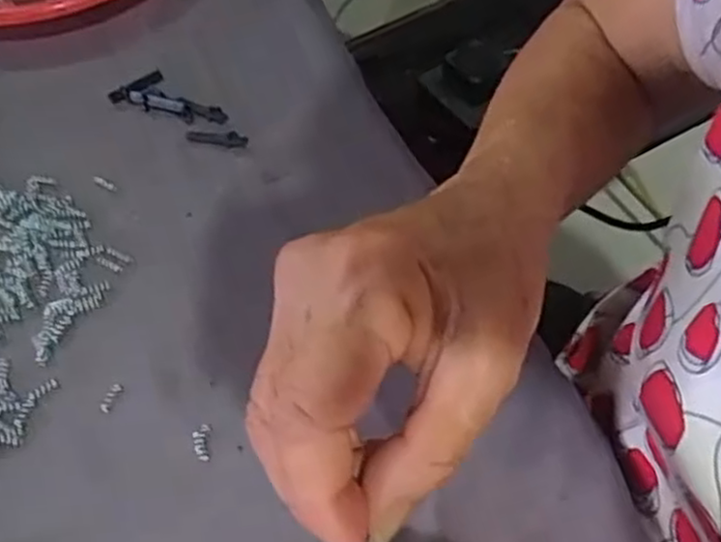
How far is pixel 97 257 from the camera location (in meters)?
0.364

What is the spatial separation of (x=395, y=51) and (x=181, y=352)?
17.49 inches

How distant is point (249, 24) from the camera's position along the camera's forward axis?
0.444 m

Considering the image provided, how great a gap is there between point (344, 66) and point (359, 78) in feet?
0.044

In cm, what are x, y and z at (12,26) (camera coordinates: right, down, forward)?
(-20.5, -14.3, 43.0)

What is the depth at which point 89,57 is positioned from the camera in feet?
1.437

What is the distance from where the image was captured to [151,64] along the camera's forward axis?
42.9cm

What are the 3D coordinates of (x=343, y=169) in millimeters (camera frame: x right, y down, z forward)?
(-9, -54, 395)

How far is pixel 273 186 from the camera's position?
39.2cm

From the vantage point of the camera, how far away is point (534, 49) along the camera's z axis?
33.3 centimetres

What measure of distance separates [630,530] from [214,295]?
21.5 centimetres

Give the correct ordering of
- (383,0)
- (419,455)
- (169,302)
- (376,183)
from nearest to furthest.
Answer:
(419,455)
(169,302)
(376,183)
(383,0)

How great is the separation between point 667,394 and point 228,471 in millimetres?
179

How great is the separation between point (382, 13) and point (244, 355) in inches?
38.65

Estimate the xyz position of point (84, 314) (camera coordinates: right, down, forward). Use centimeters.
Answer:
(-13.4, 2.1, 34.7)

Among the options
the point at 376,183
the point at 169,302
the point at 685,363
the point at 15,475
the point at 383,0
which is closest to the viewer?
the point at 685,363

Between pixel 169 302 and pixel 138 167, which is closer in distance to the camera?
pixel 169 302

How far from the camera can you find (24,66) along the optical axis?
1.443ft

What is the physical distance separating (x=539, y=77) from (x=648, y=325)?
0.359ft

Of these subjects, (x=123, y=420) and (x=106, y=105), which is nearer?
(x=123, y=420)

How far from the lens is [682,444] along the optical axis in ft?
0.810

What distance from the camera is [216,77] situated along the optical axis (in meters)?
0.419

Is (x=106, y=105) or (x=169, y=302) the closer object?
(x=169, y=302)
